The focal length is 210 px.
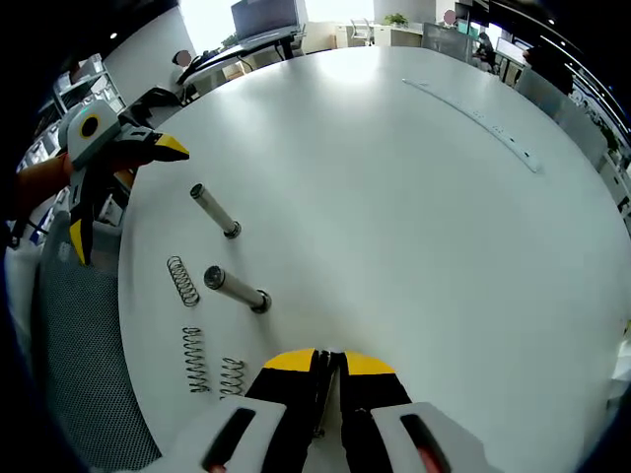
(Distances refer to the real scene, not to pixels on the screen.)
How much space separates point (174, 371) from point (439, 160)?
0.33 m

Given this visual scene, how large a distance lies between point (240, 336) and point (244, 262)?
5.8 cm

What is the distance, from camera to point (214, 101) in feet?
1.20

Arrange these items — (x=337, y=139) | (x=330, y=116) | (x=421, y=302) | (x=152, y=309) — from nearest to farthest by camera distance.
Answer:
1. (x=421, y=302)
2. (x=152, y=309)
3. (x=337, y=139)
4. (x=330, y=116)

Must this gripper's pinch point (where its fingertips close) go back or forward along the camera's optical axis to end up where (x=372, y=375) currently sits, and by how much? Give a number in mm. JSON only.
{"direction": "back", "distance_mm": 46}

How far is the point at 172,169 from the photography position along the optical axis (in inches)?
9.76

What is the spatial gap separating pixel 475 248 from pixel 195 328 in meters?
0.23

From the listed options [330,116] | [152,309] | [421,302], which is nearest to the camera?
[421,302]

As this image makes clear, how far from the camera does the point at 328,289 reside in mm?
141

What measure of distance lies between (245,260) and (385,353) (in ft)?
0.41

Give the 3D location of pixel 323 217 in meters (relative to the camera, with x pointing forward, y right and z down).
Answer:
(0.166, -0.001, -0.028)

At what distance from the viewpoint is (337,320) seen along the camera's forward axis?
0.432 feet

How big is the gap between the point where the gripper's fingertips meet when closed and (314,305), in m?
0.03

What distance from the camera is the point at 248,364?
0.12 meters

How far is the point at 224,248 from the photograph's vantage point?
167 mm

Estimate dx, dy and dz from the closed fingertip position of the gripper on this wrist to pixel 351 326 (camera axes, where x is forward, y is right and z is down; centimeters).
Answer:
(0.3, 1.3, -1.4)

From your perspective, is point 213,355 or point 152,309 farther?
point 152,309

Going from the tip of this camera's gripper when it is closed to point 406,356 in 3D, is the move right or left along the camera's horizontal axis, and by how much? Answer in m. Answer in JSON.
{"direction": "right", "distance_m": 0.048}

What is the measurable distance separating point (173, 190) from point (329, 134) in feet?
0.72

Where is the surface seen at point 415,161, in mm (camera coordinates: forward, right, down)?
(182, 91, -92)

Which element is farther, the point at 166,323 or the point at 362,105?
the point at 362,105

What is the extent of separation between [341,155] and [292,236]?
0.332ft

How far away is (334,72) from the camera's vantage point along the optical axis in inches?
12.88

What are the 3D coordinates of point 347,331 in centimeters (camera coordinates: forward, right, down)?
(12.8, 1.4, 5.1)

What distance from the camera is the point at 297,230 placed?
164mm

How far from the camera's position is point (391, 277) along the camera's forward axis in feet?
0.46

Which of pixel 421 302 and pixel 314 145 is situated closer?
pixel 421 302
